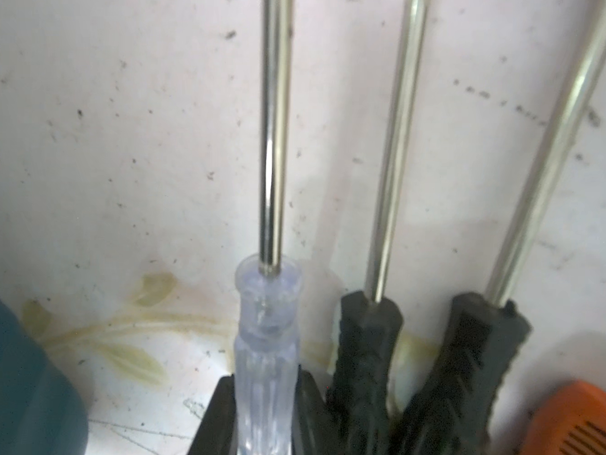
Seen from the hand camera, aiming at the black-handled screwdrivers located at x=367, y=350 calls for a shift up.
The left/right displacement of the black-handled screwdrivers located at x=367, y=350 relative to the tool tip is 2.8cm right.
